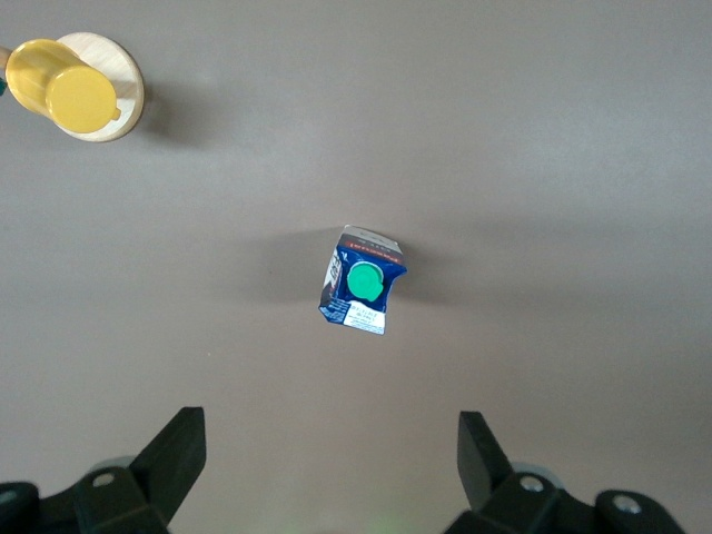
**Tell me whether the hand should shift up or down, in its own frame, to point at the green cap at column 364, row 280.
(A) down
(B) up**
(B) up

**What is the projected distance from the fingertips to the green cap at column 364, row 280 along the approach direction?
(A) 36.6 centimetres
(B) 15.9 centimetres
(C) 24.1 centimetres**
(C) 24.1 centimetres

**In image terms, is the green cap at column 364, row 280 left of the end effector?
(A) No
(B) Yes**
(A) No

